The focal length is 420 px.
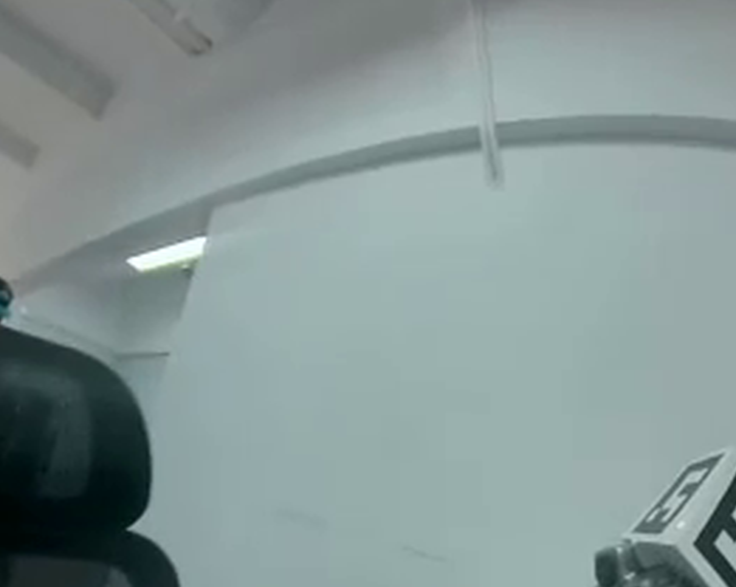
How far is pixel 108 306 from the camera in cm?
405.8

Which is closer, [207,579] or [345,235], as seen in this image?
[207,579]

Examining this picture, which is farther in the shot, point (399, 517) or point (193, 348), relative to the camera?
point (193, 348)

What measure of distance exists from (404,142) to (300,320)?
62.1cm

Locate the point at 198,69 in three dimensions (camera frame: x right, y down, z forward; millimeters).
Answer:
(-875, -1376, 2465)

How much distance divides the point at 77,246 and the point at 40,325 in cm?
277.0

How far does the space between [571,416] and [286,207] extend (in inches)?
42.89

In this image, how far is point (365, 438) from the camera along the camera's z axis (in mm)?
990

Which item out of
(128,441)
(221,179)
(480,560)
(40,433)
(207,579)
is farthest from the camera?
(221,179)

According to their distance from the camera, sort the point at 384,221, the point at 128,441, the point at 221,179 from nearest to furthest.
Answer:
1. the point at 128,441
2. the point at 384,221
3. the point at 221,179

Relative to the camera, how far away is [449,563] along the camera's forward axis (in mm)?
776

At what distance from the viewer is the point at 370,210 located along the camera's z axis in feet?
4.494

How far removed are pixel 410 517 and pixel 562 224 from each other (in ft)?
2.540

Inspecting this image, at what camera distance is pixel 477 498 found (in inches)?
32.92

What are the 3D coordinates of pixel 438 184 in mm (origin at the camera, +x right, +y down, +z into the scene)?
(199, -305, 1317)

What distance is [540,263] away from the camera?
1.076m

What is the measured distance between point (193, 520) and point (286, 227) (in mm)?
999

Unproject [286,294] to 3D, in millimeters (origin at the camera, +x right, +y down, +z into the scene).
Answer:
(-241, -1, 1326)

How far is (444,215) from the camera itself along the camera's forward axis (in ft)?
4.109

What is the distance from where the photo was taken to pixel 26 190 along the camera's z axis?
344.8cm

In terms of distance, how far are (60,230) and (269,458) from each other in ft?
7.816

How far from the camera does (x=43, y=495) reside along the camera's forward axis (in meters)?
0.215

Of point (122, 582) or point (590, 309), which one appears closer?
point (122, 582)
